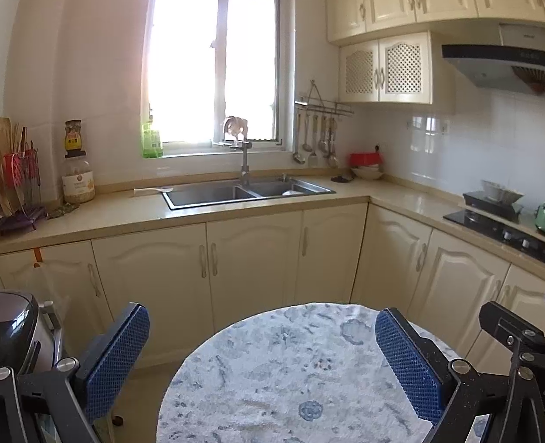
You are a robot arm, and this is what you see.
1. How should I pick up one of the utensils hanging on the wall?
Grip the handle and lift it off its hook.
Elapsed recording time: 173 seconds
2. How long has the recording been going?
The recording has been going for 173 seconds.
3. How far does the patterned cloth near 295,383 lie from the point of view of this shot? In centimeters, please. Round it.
From the lens, the patterned cloth near 295,383 is about 38 centimetres away.
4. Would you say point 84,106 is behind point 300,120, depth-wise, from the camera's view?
No
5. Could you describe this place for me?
This is a bright kitchen with cream cabinets and a tan counter running around the corner. Daylight comes through a window above a metal sink, and a cooktop sits on the right under a dark range hood. A rounded surface with a grey and white floral pattern is in the foreground, with gripper parts on both sides.
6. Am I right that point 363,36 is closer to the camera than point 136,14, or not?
No
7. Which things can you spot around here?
Sink, faucet, window, cabinets, hanging utensils, jar, green bottle, cooktop, range hood, patterned table
